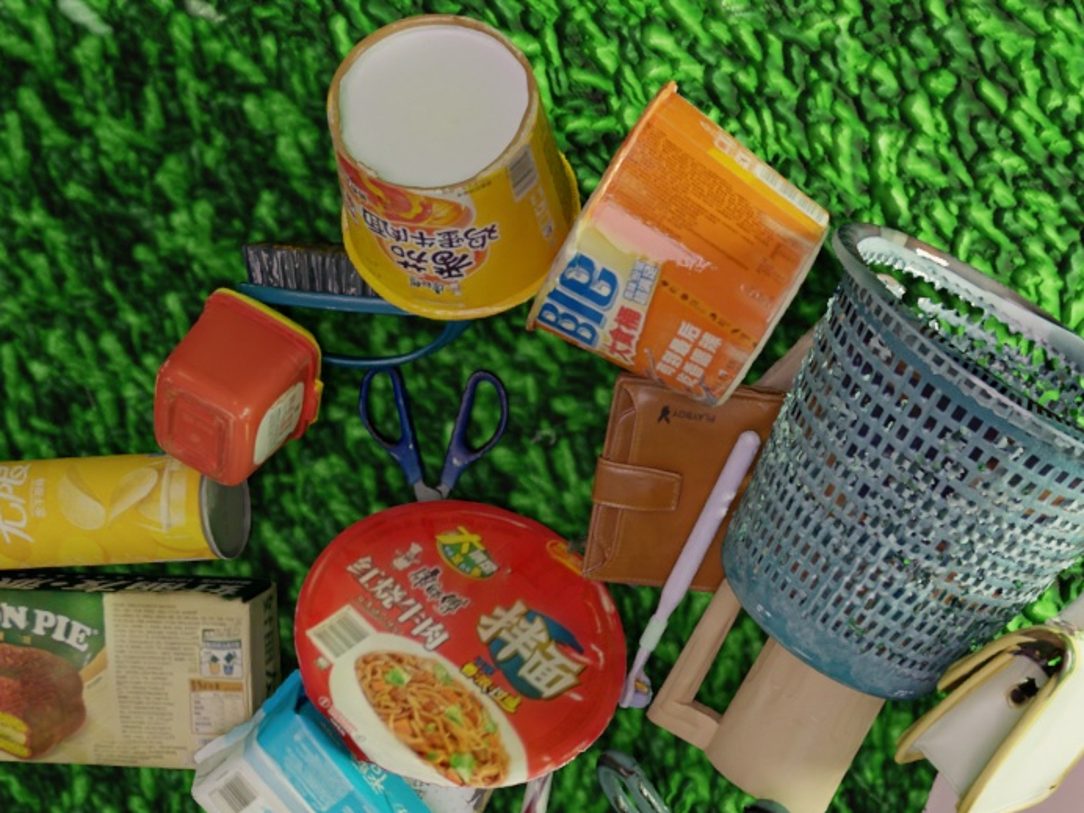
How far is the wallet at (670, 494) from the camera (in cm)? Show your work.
Edge pixels: (749, 386), (700, 591)
Physical size parallel to the image plane ≈ 12.5 cm
Size in pixels = √((749 - 700)² + (591 - 386)²) = 211 px
Focal length ≈ 1440 px
Depth = focal length × physical size / size in pixels = 1440 × 12.5 / 211 = 85.3 cm
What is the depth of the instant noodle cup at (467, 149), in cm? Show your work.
Edge pixels: (448, 15), (448, 320)
Physical size parallel to the image plane ≈ 16.6 cm
Size in pixels = 320 - 15 = 305 px
Depth = focal length × physical size / size in pixels = 1440 × 16.6 / 305 = 78.4 cm
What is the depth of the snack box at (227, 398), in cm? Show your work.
Edge pixels: (286, 317), (190, 467)
Physical size parallel to the image plane ≈ 10.4 cm
Size in pixels = √((286 - 190)² + (467 - 317)²) = 178 px
Depth = focal length × physical size / size in pixels = 1440 × 10.4 / 178 = 84.1 cm
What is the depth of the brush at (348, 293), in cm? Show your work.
Edge pixels: (245, 245), (434, 352)
Physical size parallel to the image plane ≈ 12.9 cm
Size in pixels = √((434 - 245)² + (352 - 245)²) = 217 px
Depth = focal length × physical size / size in pixels = 1440 × 12.9 / 217 = 85.6 cm
